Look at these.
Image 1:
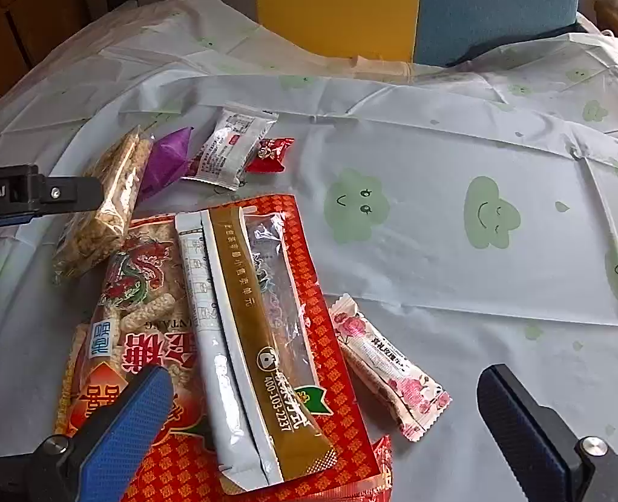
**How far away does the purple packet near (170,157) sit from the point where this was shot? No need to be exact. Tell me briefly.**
Somewhere near 252 mm.

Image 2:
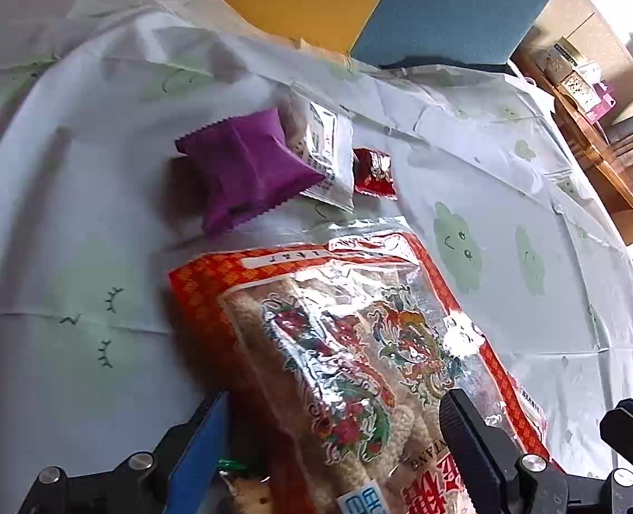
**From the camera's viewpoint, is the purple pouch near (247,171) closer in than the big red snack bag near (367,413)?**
No.

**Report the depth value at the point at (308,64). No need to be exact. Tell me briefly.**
Somewhere near 251 mm.

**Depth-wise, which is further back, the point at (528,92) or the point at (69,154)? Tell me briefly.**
The point at (528,92), I'd say.

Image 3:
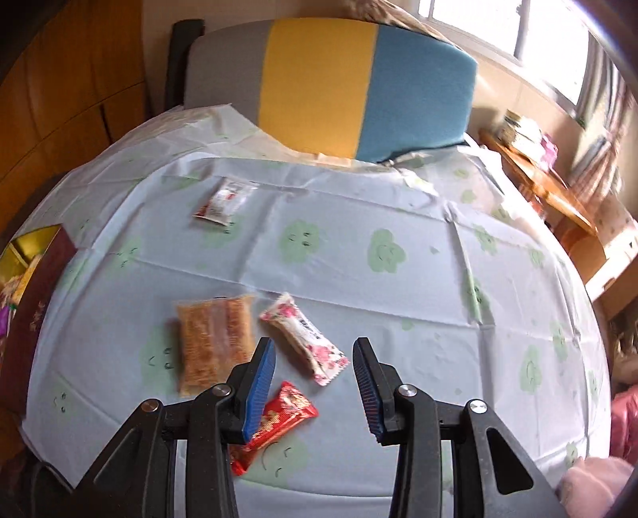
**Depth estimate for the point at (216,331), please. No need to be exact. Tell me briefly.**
That's 179 mm.

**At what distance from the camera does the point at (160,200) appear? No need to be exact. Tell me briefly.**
Depth: 299 mm.

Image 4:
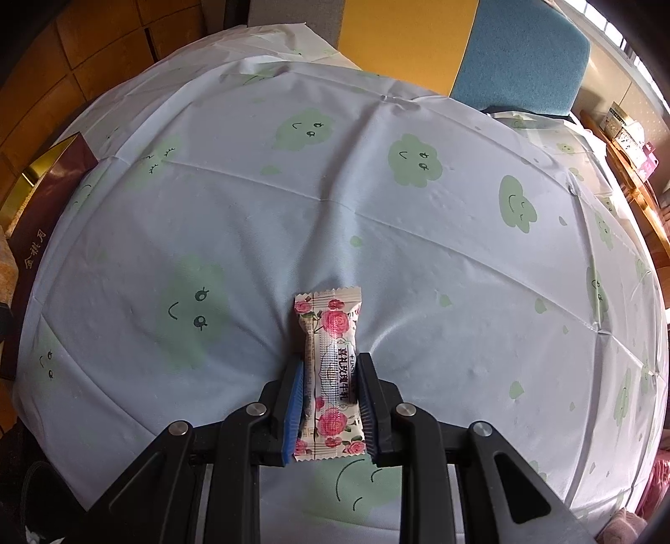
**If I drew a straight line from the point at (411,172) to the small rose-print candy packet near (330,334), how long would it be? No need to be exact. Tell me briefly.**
136 mm

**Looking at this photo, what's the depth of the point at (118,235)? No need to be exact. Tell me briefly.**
Looks like 139 mm.

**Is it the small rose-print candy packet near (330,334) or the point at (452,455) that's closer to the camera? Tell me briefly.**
The point at (452,455) is closer to the camera.

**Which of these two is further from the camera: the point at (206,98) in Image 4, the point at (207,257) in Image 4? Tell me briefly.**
The point at (206,98) in Image 4 is the farther one.

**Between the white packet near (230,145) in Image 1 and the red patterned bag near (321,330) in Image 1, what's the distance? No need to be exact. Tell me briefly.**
Best guess: 174 mm.

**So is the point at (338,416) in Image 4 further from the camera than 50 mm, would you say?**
Yes.

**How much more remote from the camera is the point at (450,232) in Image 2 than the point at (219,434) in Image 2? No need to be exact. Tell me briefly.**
Roughly 131 mm.

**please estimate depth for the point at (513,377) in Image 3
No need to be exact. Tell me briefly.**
The depth is 183 mm.

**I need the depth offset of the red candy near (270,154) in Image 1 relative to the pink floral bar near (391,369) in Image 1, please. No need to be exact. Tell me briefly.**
Around 98 mm deeper.

